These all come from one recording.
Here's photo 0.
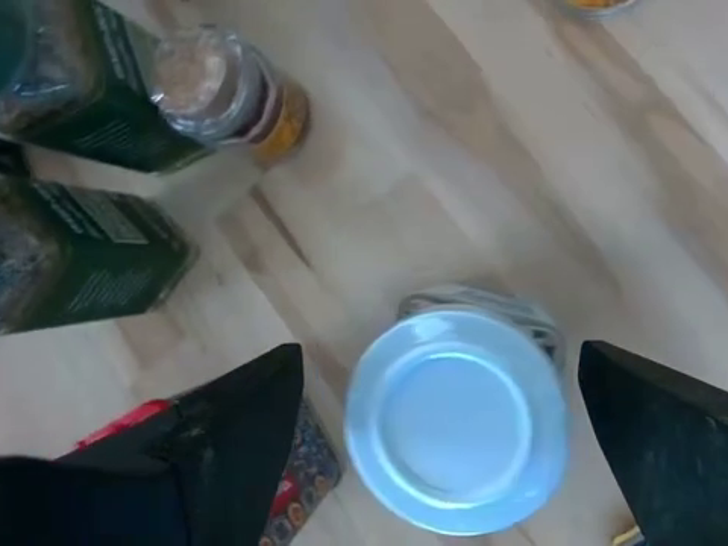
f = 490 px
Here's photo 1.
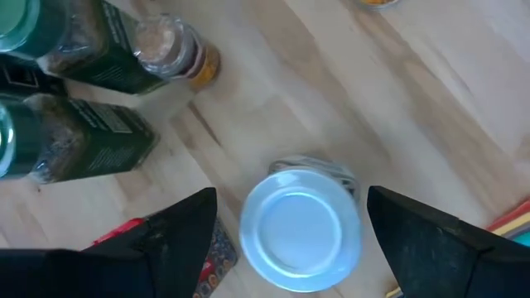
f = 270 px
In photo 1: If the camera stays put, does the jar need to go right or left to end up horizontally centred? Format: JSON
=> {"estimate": "right"}
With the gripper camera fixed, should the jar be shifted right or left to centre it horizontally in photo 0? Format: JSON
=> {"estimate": "right"}
